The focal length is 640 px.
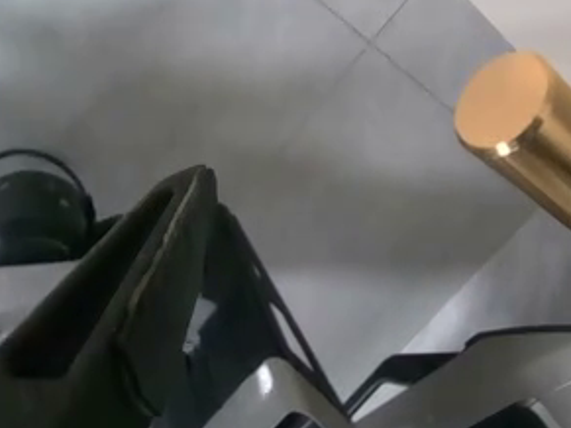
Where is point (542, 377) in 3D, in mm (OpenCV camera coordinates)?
(232, 150, 551)

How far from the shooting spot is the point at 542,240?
89.3 centimetres

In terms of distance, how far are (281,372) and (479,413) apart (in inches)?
9.45

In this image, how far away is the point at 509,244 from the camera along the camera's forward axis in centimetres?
91.1

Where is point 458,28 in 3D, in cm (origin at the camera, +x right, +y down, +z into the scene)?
(18.4, -20.0, 66.6)

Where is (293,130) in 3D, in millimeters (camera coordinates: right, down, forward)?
(11, -93, 729)

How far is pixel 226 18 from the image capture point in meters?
0.64

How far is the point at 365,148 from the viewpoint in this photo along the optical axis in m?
0.76

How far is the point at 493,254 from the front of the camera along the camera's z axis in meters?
0.92

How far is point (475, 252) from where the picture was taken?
908mm

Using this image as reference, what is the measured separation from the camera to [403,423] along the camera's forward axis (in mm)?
633

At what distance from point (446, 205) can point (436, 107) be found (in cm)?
15.9

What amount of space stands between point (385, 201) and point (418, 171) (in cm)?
5.9

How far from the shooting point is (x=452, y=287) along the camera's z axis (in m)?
0.95

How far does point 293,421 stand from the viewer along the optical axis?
42.2 centimetres
